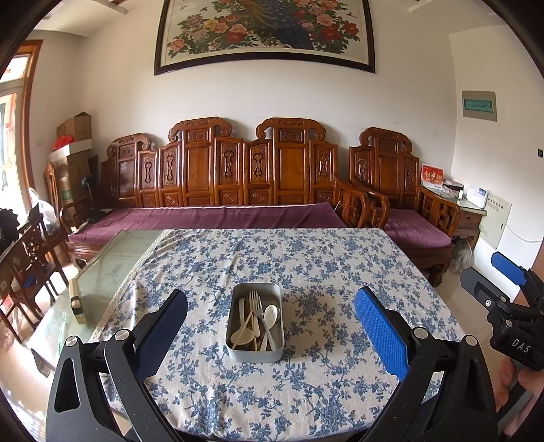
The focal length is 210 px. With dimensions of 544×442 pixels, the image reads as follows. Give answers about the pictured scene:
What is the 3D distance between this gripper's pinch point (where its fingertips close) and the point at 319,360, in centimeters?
37.1

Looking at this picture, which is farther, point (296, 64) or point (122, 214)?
point (122, 214)

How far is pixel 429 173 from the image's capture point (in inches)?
57.02

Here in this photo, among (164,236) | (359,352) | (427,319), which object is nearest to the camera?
(359,352)

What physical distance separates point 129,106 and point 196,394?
2048 millimetres

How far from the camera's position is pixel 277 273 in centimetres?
66.6

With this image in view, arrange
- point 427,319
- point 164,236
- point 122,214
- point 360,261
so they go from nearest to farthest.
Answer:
point 427,319 < point 360,261 < point 164,236 < point 122,214

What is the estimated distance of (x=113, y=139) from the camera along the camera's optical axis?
138.5 cm

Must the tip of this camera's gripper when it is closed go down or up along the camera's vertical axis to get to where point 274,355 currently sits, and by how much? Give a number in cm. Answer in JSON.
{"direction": "down", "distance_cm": 21.5}

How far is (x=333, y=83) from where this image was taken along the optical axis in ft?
4.160

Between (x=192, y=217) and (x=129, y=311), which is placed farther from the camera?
(x=192, y=217)

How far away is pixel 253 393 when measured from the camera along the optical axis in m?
0.318

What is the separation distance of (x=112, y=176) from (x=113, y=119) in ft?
1.818

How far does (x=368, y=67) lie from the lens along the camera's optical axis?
1159mm

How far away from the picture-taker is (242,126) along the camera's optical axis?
143.0cm

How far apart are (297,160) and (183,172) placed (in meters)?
0.881

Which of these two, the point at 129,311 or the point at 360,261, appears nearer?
the point at 129,311

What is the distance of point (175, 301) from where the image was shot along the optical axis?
0.098 meters

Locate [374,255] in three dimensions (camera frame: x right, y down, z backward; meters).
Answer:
(0.404, 0.094, -0.750)

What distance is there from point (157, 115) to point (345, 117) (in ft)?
4.996

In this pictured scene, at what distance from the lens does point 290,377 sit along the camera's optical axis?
1.161ft

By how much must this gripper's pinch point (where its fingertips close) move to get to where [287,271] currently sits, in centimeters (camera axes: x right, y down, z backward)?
(5.3, 9.6, -54.4)

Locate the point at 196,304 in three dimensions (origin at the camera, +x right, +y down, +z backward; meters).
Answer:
(-0.210, 0.202, -0.533)

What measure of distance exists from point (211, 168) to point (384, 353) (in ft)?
5.199

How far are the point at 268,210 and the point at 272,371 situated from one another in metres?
1.137

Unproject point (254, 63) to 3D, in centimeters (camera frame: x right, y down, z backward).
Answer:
(-13.3, -127.4, -120.7)

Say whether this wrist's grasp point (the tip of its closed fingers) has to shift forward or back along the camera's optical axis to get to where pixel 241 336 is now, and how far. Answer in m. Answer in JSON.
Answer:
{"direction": "forward", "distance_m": 0.292}
